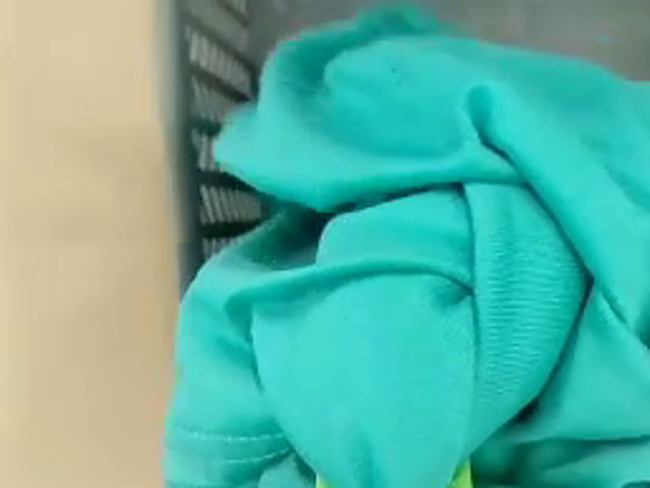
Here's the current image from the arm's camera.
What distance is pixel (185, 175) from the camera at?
Around 297 mm

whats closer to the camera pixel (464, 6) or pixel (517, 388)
Pixel (517, 388)

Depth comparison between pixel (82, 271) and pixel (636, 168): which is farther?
Pixel (82, 271)

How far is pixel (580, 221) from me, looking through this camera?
Around 130 mm

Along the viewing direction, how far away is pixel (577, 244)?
Around 131 mm

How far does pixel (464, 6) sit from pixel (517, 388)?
Around 303 mm

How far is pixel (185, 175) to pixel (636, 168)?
Around 184 mm

